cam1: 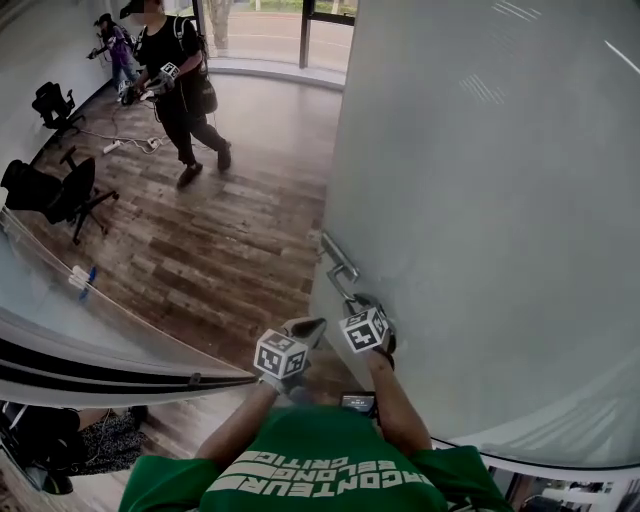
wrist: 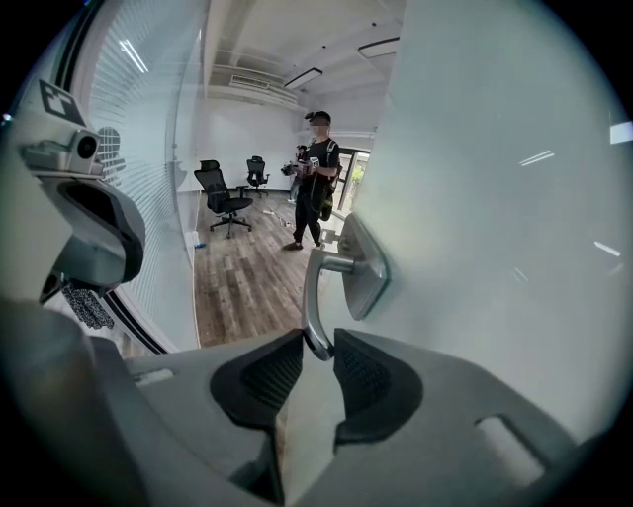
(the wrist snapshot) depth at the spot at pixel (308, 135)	3.53 metres
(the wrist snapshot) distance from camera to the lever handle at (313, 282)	0.12 metres
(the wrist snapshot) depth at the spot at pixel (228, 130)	2.64 metres
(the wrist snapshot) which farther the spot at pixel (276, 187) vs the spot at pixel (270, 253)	the spot at pixel (276, 187)
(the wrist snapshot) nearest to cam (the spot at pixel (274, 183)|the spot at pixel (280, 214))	the spot at pixel (280, 214)
